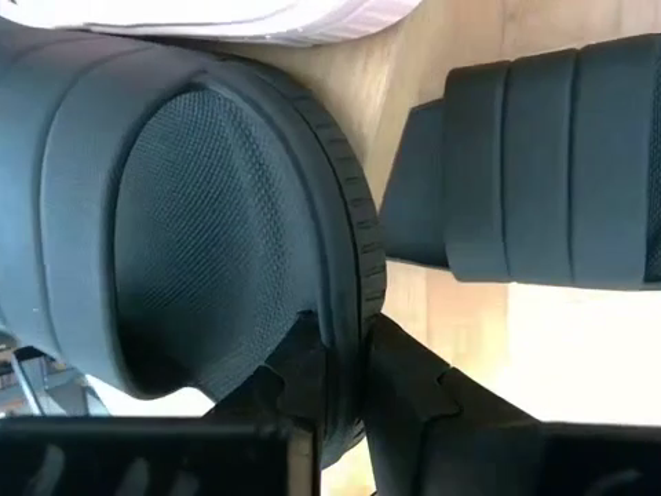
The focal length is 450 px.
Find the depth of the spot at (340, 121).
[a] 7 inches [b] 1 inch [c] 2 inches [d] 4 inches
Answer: d
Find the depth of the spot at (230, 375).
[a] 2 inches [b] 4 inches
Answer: b
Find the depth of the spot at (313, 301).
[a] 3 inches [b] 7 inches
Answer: a
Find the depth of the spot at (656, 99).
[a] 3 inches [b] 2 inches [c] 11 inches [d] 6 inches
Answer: d
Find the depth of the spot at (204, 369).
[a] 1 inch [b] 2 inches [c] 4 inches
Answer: c
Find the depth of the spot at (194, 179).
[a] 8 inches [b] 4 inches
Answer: b
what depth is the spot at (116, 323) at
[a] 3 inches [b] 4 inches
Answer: b
